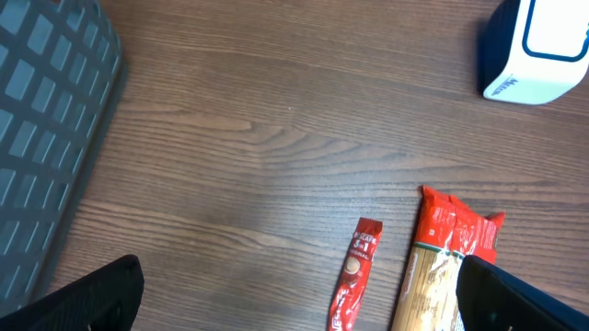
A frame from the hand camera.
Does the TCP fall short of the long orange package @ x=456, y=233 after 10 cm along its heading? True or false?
True
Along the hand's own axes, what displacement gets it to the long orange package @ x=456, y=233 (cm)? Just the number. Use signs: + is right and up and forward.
16.8, -12.7, 17.7
